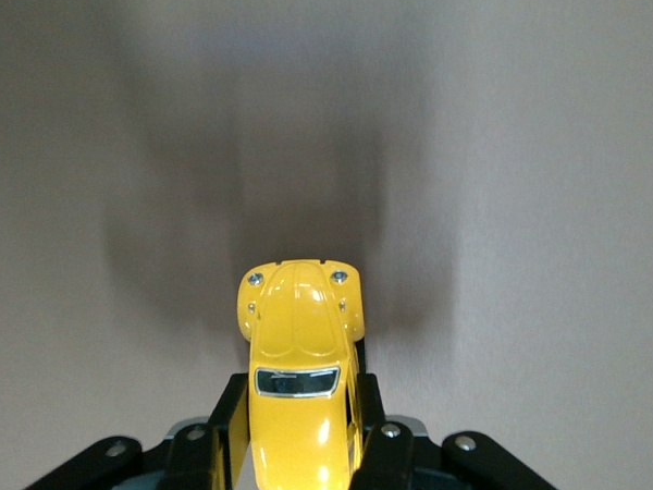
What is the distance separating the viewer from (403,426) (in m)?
0.117

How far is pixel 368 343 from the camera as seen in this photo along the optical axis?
0.171 m

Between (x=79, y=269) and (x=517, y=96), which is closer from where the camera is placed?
(x=517, y=96)

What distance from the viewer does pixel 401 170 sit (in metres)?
0.159

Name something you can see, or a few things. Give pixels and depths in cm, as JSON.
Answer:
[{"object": "yellow beetle car", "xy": [299, 381], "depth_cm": 13.3}]

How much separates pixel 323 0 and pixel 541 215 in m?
0.114

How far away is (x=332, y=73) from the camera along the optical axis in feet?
0.510

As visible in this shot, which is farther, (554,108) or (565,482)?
(565,482)

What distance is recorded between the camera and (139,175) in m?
0.166

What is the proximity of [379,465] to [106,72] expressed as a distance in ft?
0.541

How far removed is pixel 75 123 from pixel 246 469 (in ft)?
0.523

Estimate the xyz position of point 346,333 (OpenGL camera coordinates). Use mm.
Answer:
(7, -30, -141)

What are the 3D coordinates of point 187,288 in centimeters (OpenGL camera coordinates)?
(-5.6, -1.7, -17.2)

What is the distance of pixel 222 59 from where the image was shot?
157mm

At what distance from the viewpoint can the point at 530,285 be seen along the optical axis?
163mm

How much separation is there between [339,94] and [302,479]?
0.133 m

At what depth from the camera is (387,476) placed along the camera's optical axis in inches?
3.54
